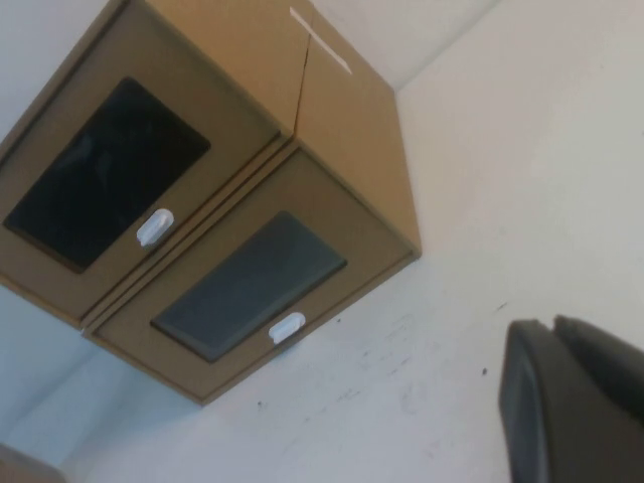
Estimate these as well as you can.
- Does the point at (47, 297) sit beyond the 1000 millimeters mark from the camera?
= Nope.
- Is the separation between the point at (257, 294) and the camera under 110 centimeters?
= Yep.
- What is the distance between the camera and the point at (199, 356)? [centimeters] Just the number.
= 58.1
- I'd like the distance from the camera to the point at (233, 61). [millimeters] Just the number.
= 428
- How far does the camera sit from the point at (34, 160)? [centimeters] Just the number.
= 45.5
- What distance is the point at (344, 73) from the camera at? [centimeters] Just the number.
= 64.4
